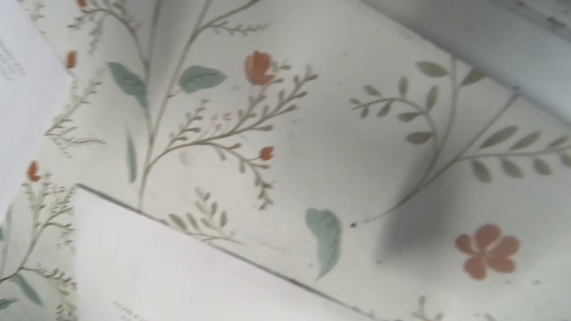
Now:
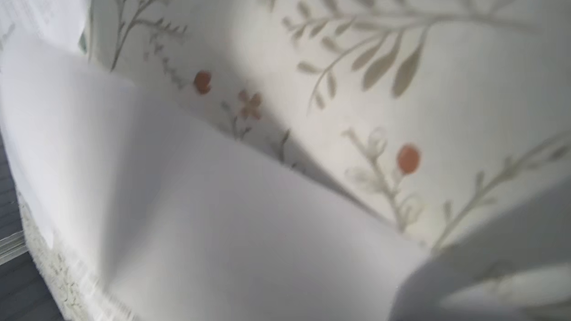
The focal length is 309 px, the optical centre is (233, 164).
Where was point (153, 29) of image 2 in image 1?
[63, 229]
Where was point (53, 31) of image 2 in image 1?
out of view
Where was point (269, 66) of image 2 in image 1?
[143, 255]
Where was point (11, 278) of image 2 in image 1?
out of view
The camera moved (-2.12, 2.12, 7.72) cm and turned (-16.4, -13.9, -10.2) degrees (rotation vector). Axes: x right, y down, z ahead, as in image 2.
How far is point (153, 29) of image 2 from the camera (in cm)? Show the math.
Match in image 1: (63, 229)
Lens distortion: small, but non-square pixels can throw off triangulation
Depth by eye ≈ 14.1 cm
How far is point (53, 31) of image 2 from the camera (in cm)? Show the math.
Match in image 1: out of view, so can't triangulate
Depth by eye ≈ 22.0 cm
